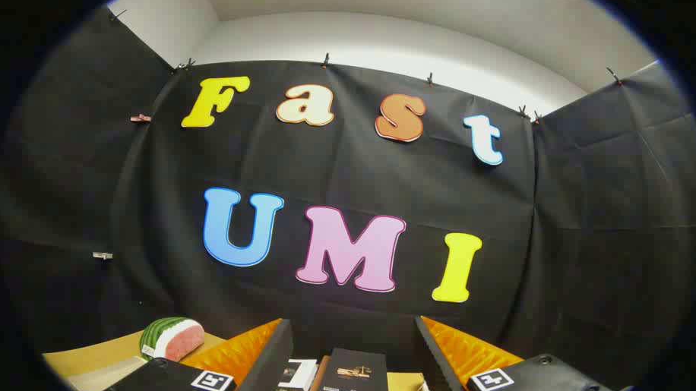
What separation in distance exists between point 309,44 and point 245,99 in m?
0.53

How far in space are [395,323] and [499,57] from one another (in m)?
1.79

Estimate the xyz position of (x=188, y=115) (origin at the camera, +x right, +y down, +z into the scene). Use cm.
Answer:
(-78.0, -47.1, 98.9)

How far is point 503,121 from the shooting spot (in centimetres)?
100.2

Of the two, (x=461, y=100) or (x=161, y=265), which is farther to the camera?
(x=461, y=100)

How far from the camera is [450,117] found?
3.257 feet

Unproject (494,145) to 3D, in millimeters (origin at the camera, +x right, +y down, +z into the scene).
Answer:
(649, -276, 966)

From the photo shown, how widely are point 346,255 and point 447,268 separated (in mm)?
394

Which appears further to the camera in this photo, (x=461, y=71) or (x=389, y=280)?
(x=461, y=71)

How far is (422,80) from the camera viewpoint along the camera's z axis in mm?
1036

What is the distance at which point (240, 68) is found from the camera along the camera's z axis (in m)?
1.05

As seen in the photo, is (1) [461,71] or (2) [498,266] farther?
(1) [461,71]

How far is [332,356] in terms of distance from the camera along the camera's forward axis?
55.7 centimetres

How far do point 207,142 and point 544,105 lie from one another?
1805mm

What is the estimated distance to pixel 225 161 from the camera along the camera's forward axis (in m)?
0.93

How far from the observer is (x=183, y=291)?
2.619 feet

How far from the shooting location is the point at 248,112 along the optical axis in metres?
0.98

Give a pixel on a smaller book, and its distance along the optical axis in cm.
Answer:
(295,378), 42.7 cm

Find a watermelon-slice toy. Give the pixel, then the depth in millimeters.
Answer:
(172, 338), 465 millimeters
